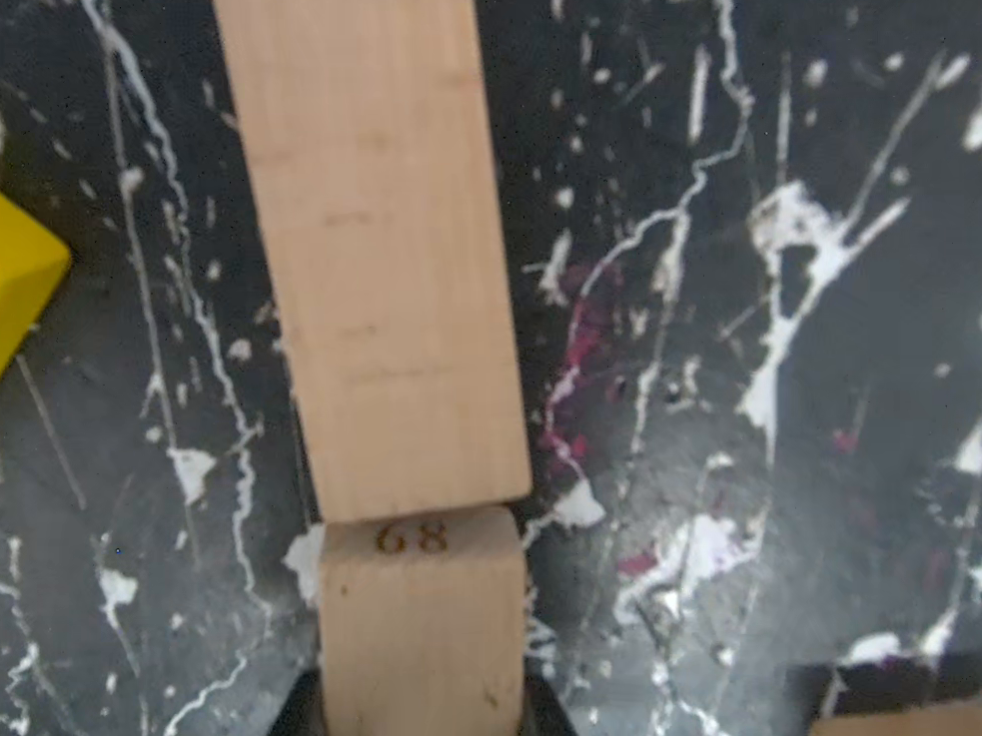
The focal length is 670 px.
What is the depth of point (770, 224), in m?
0.08
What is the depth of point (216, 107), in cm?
8.0
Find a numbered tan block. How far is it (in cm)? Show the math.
Position in the image: (423, 581)
Endpoints: (327, 726), (517, 726)
Apparent span = 517 − 327 = 190 px
Actual span ≈ 2.3 cm
Distance = focal length × actual span / apparent span = 670 × 2.3 / 190 = 8.1 cm
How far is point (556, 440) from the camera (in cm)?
8.9
